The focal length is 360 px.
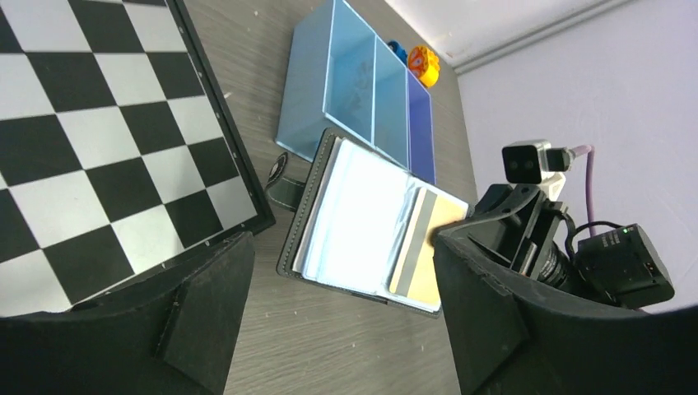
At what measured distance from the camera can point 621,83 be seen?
711 millimetres

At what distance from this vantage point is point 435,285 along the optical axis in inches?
11.05

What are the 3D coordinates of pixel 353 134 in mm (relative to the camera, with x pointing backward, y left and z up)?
(-345, -4, 62)

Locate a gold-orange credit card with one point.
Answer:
(428, 251)

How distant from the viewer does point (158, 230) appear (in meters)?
0.24

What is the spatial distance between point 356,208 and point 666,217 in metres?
0.70

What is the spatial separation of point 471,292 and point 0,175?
233 millimetres

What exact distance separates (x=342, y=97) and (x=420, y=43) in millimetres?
429

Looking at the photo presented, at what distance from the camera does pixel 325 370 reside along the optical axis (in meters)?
0.35

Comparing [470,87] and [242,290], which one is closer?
[242,290]

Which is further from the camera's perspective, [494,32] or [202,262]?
[494,32]

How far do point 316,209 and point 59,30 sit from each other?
0.19 meters

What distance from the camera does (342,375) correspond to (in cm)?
37.3

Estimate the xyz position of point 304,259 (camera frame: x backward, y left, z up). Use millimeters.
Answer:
(-223, 28, -38)

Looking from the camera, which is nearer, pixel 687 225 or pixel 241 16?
pixel 241 16

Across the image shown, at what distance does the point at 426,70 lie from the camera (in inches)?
21.79

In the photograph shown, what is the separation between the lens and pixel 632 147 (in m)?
0.69

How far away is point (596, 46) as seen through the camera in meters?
0.75
